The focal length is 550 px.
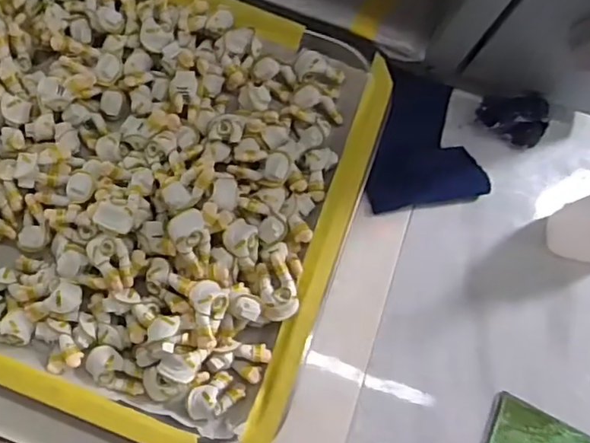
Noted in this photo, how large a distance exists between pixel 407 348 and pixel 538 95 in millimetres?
169

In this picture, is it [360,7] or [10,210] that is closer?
[10,210]

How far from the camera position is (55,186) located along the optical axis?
0.907ft

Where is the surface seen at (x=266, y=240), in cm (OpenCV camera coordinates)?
(-1.7, 1.1, 29.6)

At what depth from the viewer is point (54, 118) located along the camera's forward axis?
30.2 centimetres

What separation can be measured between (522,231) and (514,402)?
0.097 metres

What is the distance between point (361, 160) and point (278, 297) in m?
0.096

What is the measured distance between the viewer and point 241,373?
280 mm

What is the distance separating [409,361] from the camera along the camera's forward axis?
31.1 cm

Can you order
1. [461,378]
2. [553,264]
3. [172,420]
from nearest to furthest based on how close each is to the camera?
[172,420], [461,378], [553,264]

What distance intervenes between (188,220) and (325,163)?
8.9cm

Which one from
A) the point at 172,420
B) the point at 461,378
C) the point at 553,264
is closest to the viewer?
the point at 172,420

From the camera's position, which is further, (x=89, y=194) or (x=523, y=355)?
(x=523, y=355)

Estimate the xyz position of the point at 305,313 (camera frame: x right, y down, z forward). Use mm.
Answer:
(3, 48, 288)

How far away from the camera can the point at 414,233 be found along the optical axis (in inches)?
13.33

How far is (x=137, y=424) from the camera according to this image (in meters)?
0.254

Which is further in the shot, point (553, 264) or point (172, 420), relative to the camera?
point (553, 264)

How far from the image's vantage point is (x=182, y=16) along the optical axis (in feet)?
1.089

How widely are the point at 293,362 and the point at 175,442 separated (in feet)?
0.232

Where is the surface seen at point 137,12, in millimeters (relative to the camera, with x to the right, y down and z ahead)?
(-94, -122, 324)

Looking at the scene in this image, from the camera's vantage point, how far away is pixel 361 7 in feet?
1.159

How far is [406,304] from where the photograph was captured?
0.323 meters

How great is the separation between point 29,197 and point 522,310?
0.277 metres
